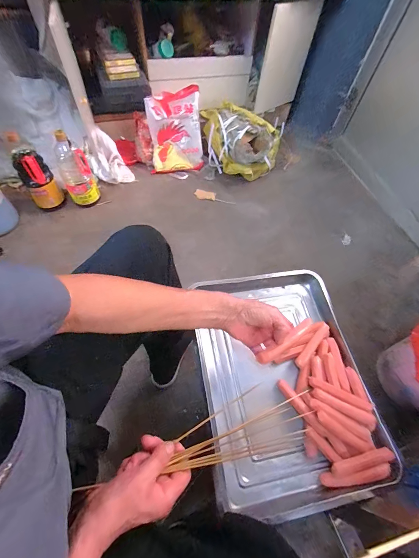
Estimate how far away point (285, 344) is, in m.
0.41
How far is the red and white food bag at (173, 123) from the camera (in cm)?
114.3
